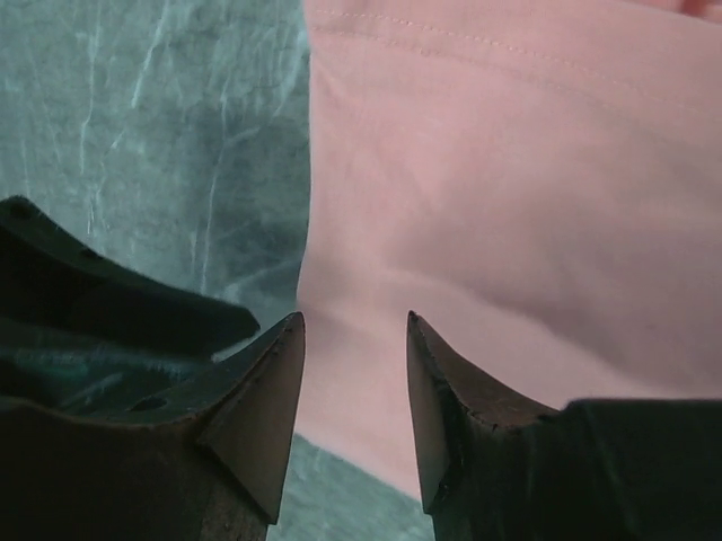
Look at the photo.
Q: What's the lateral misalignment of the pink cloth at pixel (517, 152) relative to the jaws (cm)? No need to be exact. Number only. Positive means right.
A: +5
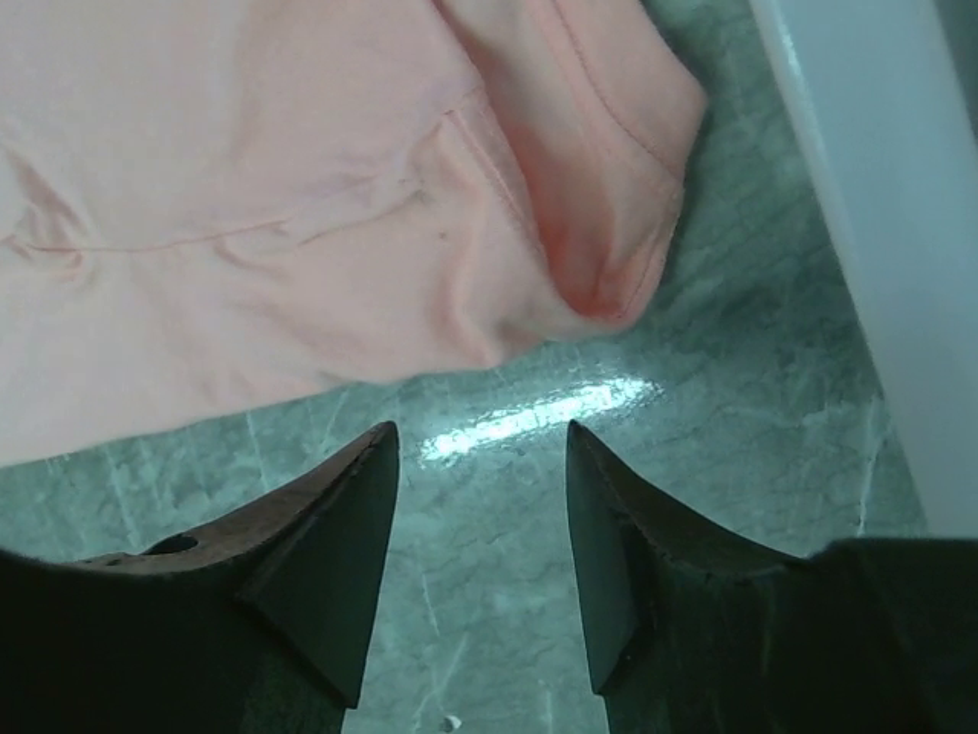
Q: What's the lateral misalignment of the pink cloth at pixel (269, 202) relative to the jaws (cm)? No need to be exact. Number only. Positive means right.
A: -8
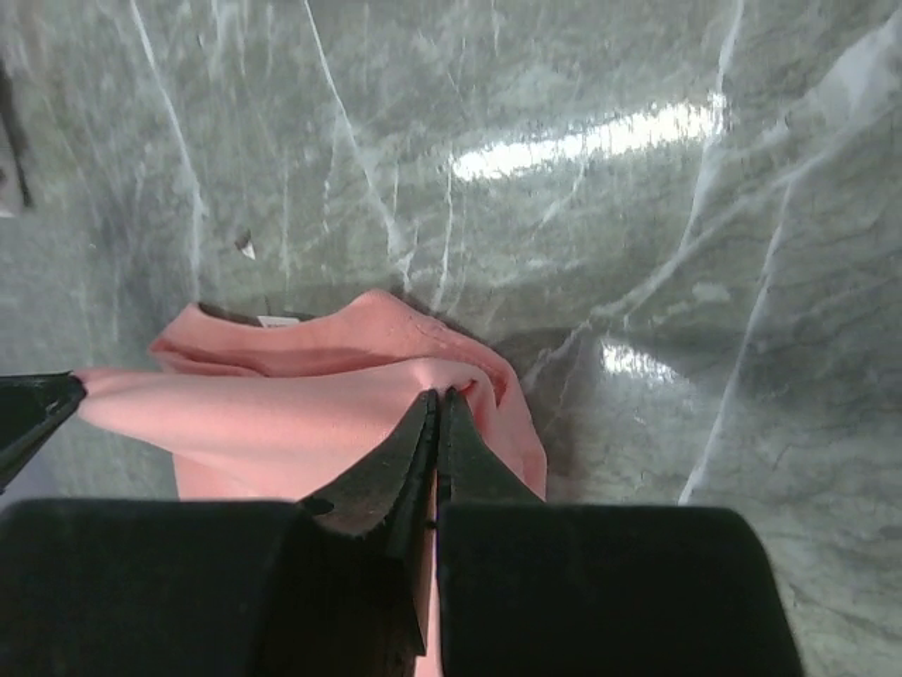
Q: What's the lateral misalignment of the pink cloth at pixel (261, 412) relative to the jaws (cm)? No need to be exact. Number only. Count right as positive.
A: -7
